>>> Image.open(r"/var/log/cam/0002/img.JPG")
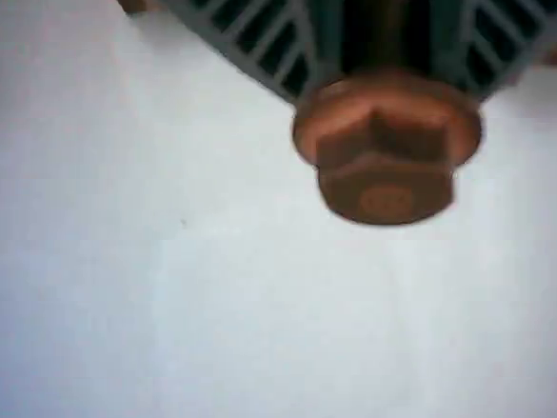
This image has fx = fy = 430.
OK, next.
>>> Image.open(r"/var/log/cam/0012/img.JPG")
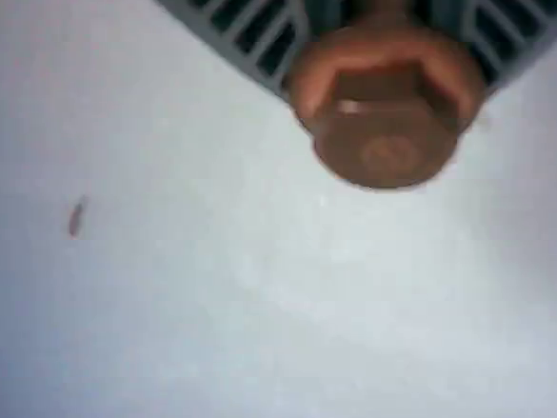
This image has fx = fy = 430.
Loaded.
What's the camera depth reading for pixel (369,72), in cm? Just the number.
6

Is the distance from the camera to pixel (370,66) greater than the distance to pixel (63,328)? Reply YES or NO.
NO

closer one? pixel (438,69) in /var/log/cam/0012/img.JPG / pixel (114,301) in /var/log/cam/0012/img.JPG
pixel (438,69) in /var/log/cam/0012/img.JPG

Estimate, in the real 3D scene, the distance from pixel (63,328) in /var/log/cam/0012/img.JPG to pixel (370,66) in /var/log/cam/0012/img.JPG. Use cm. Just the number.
20

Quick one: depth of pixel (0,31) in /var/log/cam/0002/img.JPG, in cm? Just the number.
17

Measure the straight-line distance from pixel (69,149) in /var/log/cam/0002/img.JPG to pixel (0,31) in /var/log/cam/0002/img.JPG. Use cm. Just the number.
5

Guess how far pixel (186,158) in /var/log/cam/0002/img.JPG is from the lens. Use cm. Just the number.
19

